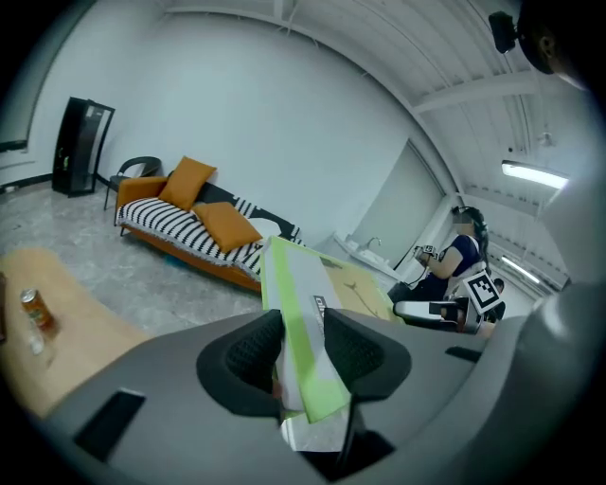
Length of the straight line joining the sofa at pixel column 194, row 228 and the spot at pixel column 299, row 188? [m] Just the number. 1.12
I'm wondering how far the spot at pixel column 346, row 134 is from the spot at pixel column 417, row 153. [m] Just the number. 1.32
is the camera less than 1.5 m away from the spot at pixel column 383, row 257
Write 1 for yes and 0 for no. 0
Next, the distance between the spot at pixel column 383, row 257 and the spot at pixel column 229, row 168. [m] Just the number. 2.63
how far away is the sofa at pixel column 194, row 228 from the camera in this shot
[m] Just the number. 1.00
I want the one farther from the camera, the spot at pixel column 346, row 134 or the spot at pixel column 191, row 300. spot at pixel column 346, row 134
